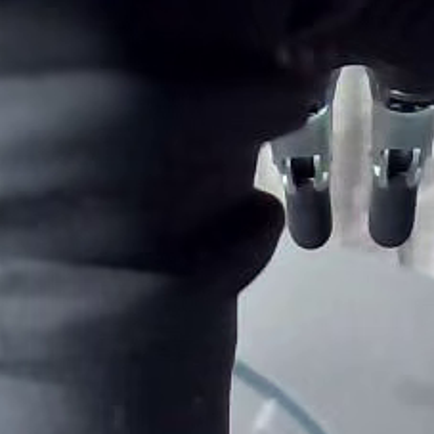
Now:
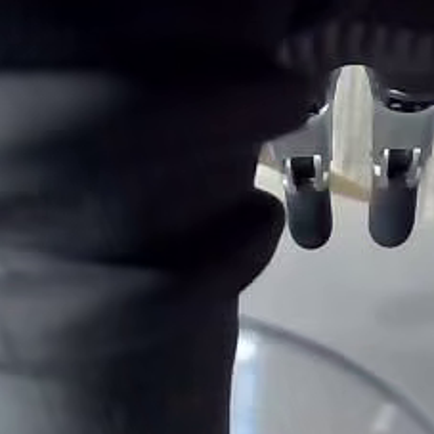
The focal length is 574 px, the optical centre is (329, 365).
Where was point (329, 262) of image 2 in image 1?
hidden
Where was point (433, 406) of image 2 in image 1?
[316, 406]
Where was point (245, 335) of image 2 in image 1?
hidden
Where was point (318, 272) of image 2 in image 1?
hidden
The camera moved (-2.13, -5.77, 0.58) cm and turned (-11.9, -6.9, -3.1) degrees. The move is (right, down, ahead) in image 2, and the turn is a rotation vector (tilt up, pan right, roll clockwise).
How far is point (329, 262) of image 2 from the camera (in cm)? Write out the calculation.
Same point in image 1: hidden, so can't triangulate
Estimated depth ≈ 23.4 cm
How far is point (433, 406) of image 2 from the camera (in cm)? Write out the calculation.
Same point in image 1: (316, 406)
Lens distortion: small
Corrected for the turn = (316, 406) rotated by (11.9, 6.9, 3.1) degrees = (387, 287)
Disparity in y = 287 - 406 = -119 px
Pixels from centre = 287 - 365 = -78 px
Depth = (focal length · move down - pixels from centre · move ahead) / disparity = (574 · (-5.77) - (-78) · 0.58) / (-119) = (-3311.98 - (-45.24)) / (-119) = -3266.74 / (-119) = 27.5 cm
